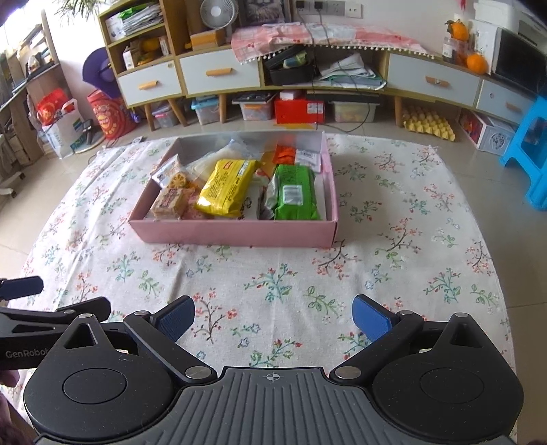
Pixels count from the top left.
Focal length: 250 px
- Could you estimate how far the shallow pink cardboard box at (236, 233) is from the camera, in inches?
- 11.0 inches
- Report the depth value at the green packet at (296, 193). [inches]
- 11.2 inches
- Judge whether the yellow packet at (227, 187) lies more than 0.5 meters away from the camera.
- No
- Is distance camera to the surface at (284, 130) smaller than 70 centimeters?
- Yes
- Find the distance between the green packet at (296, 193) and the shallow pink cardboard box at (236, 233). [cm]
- 8.0 centimeters
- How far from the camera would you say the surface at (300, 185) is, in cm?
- 29.3 centimeters
